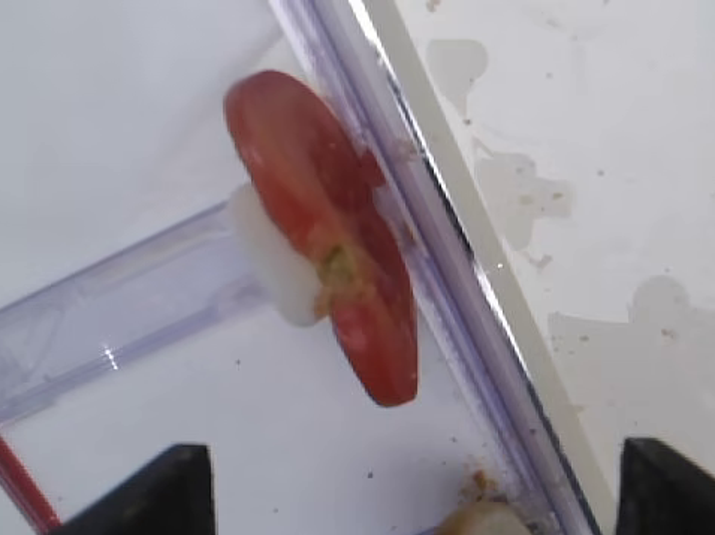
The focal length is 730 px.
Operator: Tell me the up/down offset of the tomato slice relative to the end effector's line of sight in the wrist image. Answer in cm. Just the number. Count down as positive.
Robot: -3.6
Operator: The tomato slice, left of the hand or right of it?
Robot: left
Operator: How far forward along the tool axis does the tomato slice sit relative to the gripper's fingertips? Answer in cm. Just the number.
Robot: 7.9
